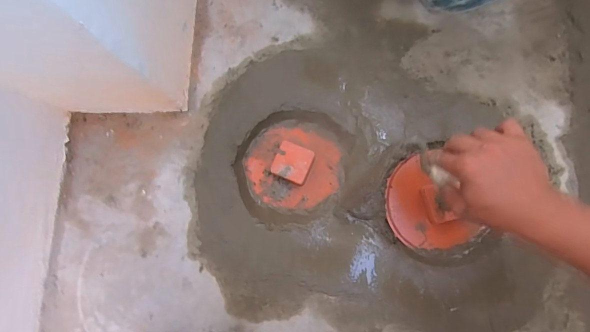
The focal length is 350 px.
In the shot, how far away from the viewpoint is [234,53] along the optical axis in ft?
1.954

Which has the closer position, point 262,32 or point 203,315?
point 203,315

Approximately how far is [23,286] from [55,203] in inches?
5.03

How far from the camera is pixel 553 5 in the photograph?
1.863 ft

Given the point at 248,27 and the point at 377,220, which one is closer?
the point at 377,220

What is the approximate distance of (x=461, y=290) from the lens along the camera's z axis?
0.516 m

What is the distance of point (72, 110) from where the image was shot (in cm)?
58.1

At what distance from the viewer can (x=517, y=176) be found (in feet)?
1.172

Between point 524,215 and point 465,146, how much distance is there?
0.092 meters

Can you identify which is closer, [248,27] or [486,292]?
[486,292]

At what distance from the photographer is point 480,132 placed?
41.1 cm

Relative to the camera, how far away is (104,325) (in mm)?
547

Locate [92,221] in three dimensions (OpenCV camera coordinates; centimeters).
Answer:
(-32.8, 9.0, 57.0)

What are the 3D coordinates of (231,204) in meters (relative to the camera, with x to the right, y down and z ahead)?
(-0.100, 0.061, 0.554)

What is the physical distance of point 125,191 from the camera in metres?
0.571

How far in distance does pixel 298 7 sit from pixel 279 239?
387 mm

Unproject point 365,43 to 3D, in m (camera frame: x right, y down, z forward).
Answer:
(0.116, -0.201, 0.580)

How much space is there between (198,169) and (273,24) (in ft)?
0.902

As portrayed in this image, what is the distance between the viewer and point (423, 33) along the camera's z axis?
22.79 inches

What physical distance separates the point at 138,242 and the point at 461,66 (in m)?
0.589

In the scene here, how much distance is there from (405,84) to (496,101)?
0.466 feet
